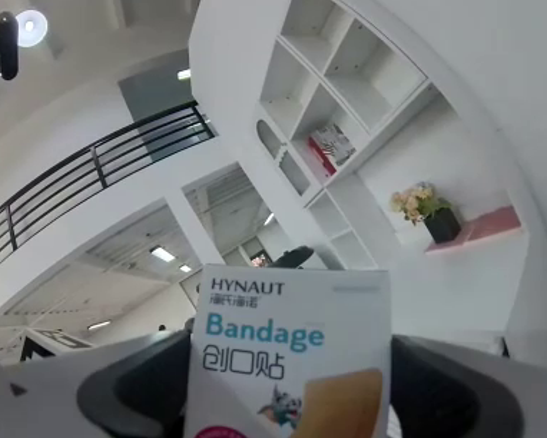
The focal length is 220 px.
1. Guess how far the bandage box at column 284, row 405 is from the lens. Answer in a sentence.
The bandage box at column 284, row 405 lies at roughly 7.3 centimeters from the camera.
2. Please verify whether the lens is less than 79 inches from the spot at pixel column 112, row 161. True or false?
False
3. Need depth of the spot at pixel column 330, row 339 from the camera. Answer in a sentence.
The range from the camera to the spot at pixel column 330, row 339 is 8.2 centimeters.
